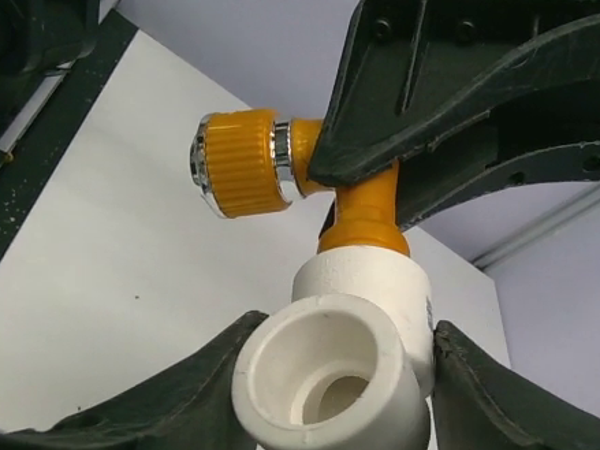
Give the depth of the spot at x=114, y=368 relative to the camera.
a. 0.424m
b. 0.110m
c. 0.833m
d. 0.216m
a.
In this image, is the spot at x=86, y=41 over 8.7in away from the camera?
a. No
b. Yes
b.
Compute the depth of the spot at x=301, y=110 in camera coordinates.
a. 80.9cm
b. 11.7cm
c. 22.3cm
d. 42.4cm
a.
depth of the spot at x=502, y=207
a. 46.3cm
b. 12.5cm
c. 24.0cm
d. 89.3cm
d.
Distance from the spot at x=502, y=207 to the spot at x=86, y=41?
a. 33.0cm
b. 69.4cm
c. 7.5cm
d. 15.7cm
b.
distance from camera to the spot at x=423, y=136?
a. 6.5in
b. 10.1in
a.
